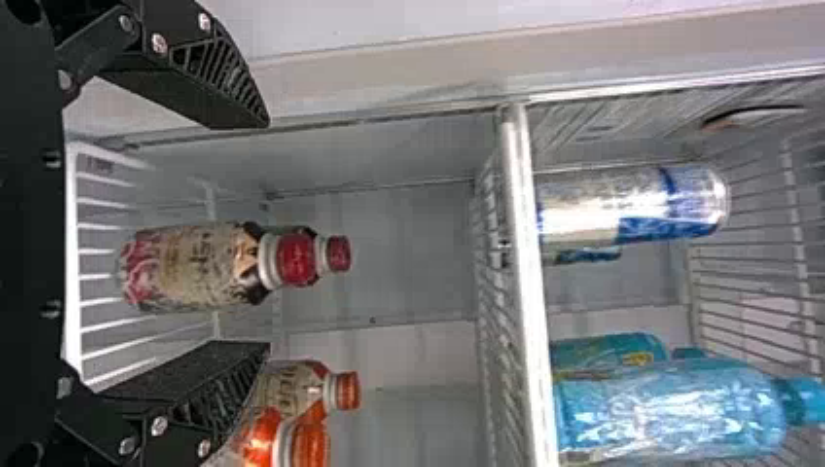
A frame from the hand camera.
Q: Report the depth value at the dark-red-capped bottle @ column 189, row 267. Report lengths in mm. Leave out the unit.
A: 285
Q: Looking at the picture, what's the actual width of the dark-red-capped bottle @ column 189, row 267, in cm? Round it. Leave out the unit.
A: 6
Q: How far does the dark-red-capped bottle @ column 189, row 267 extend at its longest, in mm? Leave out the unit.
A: 136
